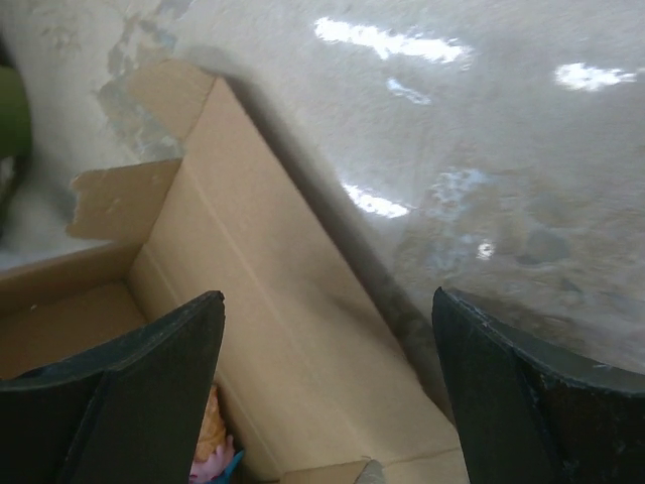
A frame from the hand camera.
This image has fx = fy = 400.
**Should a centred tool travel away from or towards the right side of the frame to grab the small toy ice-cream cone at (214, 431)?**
away from

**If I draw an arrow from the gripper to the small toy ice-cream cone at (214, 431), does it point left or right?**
left

